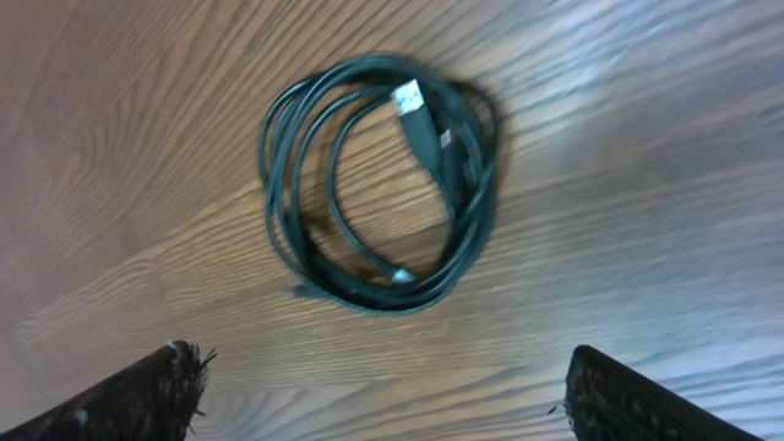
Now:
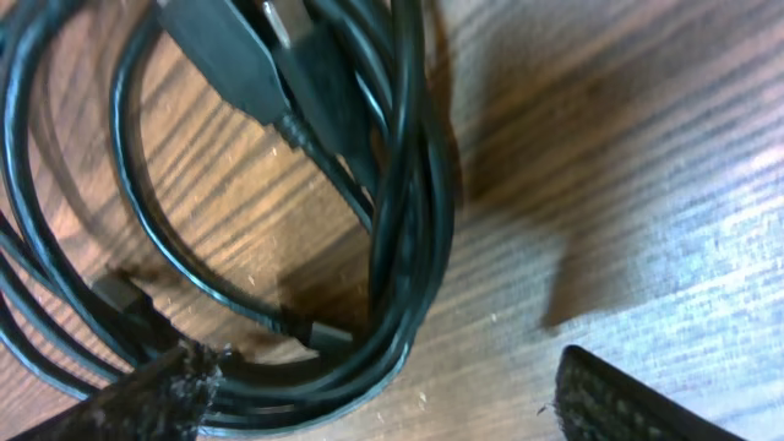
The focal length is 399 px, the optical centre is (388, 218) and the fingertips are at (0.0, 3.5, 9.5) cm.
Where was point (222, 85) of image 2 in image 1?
[412, 148]
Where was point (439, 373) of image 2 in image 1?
[457, 313]
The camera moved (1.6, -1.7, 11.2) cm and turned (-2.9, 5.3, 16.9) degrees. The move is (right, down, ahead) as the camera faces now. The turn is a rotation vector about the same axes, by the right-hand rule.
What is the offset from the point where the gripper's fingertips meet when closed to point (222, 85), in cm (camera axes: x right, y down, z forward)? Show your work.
Match in image 1: (412, 148)
Lens distortion: small
Corrected for the turn = (412, 148) rotated by (2.9, -5.3, -16.9) degrees = (351, 129)
Disparity in x = 351 - 222 = 129 px
Pixels from centre = 351 - 388 = -37 px
Depth = (focal length * move right - pixels from centre * move ahead) / disparity = (399 * 1.6 - (-37) * 11.2) / 129 = (638.4 - (-414.4)) / 129 = 1052.8 / 129 = 8.2 cm
Right of the camera = (x - centre x) * depth / focal length = (222 - 388) * 8.2 / 399 = -3.4 cm
Down from the camera = (y - centre y) * depth / focal length = (85 - 218) * 8.2 / 399 = -2.7 cm
From the fingertips = (right, down, depth) - fingertips = (-3.4, -2.7, 8.2) - (0.0, 3.5, 9.5) = (-3.4, -6.2, -1.3) cm
Between the fingers? no
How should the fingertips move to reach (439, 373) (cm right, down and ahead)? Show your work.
Match in image 1: (457, 313)
Lens distortion: small
Corrected for the turn = (457, 313) rotated by (2.9, -5.3, -16.9) degrees = (441, 273)
Disparity in y = 273 - 373 = -100 px
Pixels from centre = 273 - 218 = 55 px
Depth = (focal length * move down - pixels from centre * move ahead) / disparity = (399 * (-1.7) - 55 * 11.2) / (-100) = (-678.3 - 616) / (-100) = -1294.3 / (-100) = 12.9 cm
Right of the camera = (x - centre x) * depth / focal length = (439 - 388) * 12.9 / 399 = 1.6 cm
Down from the camera = (y - centre y) * depth / focal length = (373 - 218) * 12.9 / 399 = 5.0 cm
From the fingertips = (right, down, depth) - fingertips = (1.6, 5.0, 12.9) - (0.0, 3.5, 9.5) = (1.6, 1.5, 3.4) cm
Between the fingers? no
